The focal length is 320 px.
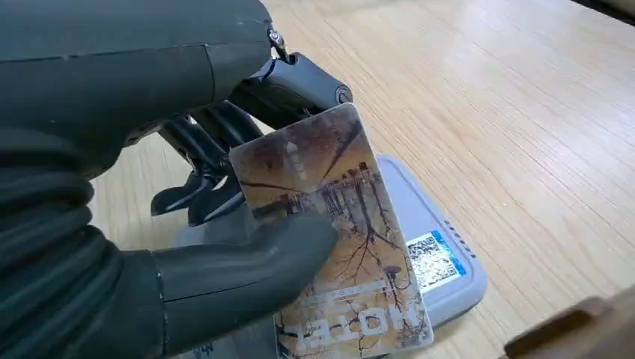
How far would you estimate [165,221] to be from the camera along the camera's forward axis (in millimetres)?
192

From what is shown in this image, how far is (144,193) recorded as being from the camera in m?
0.205

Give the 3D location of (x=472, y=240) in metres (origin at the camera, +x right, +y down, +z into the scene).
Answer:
(0.087, 0.035, 0.187)

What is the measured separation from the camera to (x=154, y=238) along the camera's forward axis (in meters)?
0.186

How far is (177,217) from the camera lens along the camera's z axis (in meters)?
0.195

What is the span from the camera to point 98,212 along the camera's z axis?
0.638ft

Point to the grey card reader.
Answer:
[442, 261]

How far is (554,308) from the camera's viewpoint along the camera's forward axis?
0.163 m

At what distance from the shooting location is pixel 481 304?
0.163 meters

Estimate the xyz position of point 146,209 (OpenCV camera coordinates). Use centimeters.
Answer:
(-10.9, 1.8, 19.7)

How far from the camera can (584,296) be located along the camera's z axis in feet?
0.549
